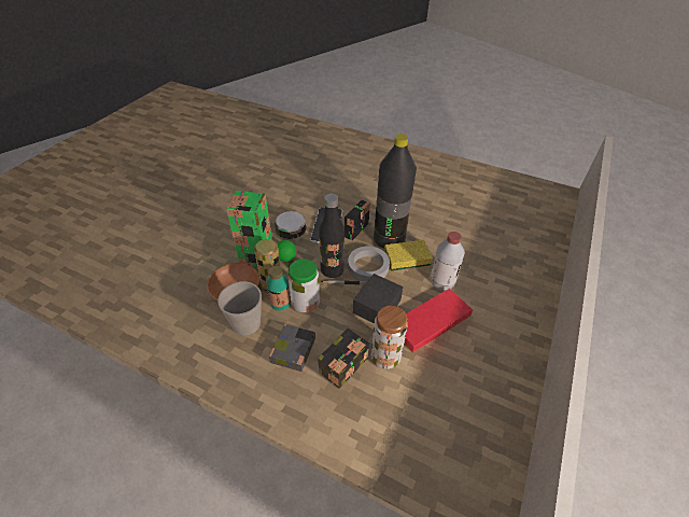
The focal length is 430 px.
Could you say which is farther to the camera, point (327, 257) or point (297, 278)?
point (327, 257)

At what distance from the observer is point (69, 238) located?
117.4 centimetres

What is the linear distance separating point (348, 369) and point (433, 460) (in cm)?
22.5

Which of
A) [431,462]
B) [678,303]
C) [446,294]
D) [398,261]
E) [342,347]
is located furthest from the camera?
[678,303]

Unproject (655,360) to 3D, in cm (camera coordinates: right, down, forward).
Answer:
(121.5, 39.8, 168.6)

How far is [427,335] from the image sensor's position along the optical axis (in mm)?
943

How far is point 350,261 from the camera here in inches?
43.12

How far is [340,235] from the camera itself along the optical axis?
3.260ft

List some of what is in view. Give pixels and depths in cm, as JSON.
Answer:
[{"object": "ball", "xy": [286, 250], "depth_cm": 108.4}, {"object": "jar", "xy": [389, 336], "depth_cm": 82.0}, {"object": "box", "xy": [343, 358], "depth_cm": 85.9}]

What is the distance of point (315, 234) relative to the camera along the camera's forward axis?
118.6 cm

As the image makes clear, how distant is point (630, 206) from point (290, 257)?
213.0 centimetres

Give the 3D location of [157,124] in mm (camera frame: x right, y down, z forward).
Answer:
(-695, -499, 1603)

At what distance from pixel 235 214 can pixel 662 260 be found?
6.835 ft

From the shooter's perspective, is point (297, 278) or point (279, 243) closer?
point (297, 278)

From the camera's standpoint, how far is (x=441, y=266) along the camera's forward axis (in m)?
1.013

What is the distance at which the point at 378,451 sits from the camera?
793 mm

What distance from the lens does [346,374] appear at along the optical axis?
0.866 metres

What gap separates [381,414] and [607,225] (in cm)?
196.0
